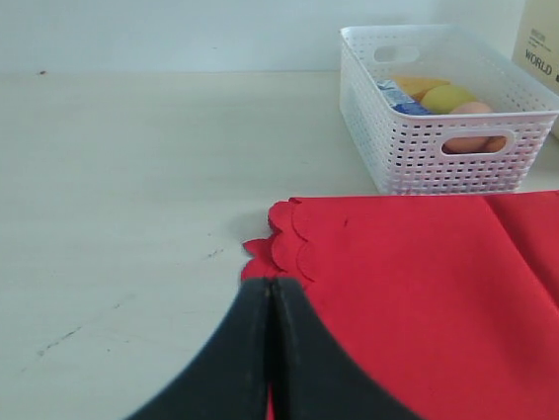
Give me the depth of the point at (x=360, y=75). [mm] 457 mm
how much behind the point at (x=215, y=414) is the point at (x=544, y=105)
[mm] 348 mm
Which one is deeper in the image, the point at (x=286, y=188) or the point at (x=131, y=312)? the point at (x=286, y=188)
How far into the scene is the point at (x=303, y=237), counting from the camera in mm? 375 mm
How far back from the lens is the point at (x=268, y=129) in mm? 529 mm
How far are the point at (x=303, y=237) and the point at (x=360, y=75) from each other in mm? 179 mm
